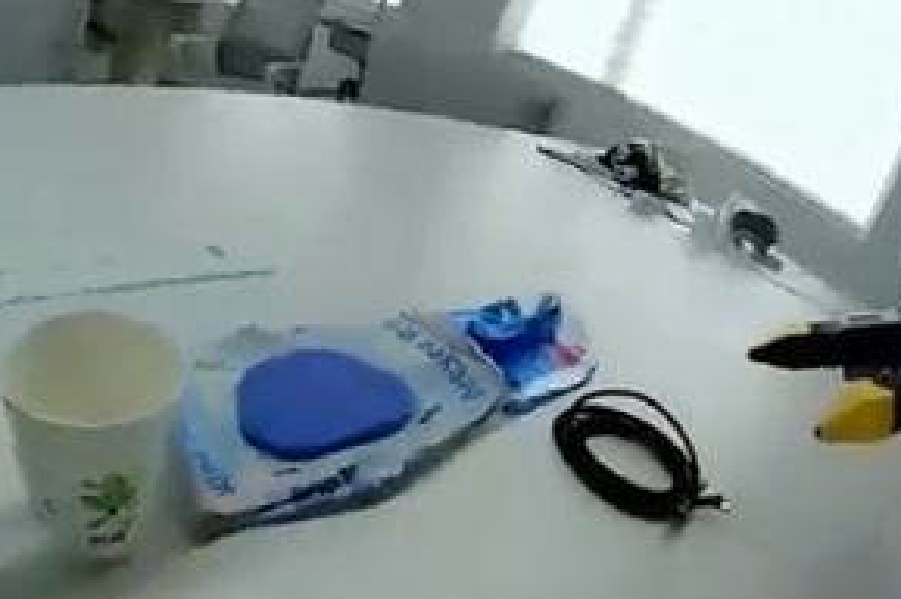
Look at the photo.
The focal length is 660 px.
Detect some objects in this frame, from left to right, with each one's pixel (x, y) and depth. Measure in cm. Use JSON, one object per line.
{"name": "white paper cup", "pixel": [88, 397], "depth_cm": 22.5}
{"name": "blue wet wipes pack", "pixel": [453, 388], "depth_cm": 40.2}
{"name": "black coiled cable", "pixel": [590, 416], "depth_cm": 44.6}

